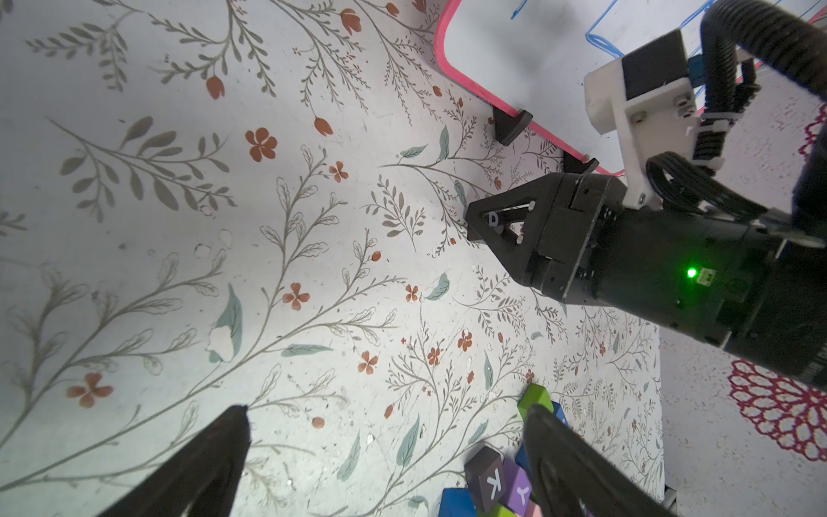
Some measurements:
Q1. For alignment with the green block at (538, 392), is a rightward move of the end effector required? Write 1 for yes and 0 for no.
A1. 1

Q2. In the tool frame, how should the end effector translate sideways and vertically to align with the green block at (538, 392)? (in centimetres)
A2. The gripper should go 13.5 cm to the right and 14.8 cm down.

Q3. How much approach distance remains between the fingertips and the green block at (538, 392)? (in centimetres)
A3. Estimated 13.1 cm.

